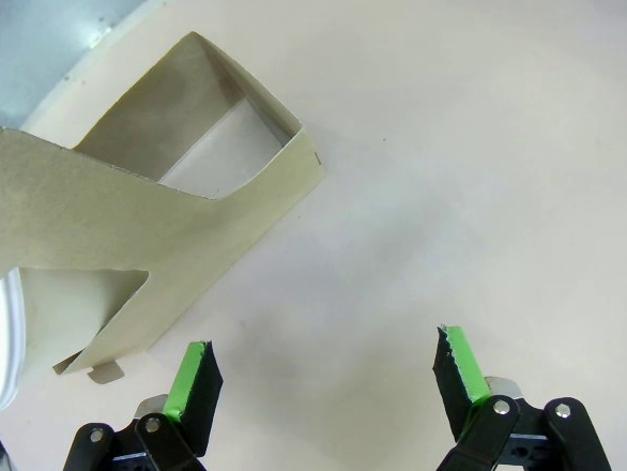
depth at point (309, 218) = 24.7cm.
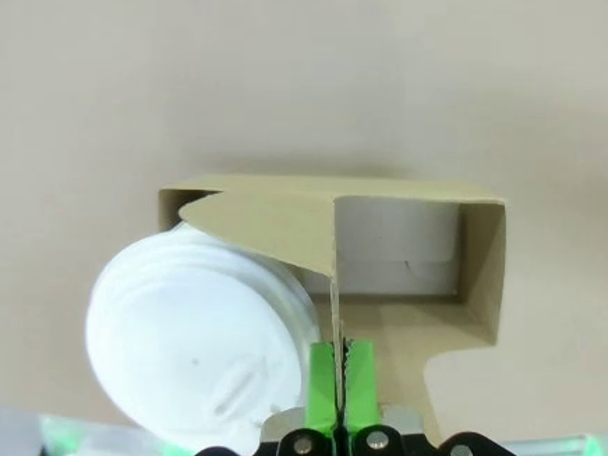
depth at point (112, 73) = 42.0cm.
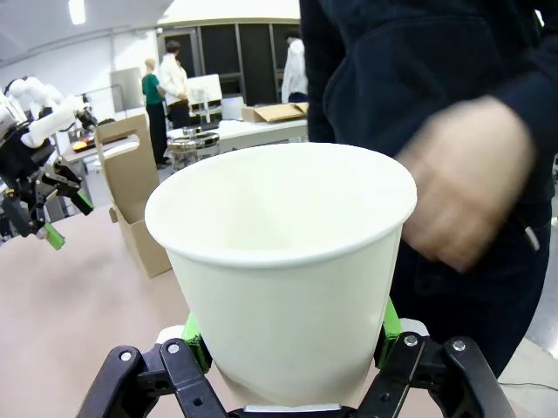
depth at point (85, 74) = 474.9cm.
